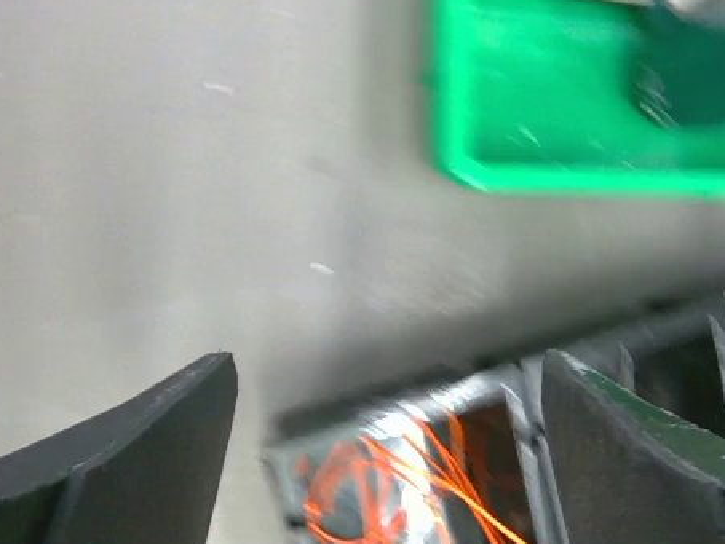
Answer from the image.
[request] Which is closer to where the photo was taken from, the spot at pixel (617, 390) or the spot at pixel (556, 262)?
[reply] the spot at pixel (617, 390)
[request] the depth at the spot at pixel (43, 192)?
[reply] 30.2cm
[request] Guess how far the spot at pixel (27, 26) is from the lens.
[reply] 29.9cm
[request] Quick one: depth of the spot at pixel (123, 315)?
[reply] 31.1cm
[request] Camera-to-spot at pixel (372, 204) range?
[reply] 34.5cm
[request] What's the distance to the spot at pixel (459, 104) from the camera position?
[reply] 29.0cm
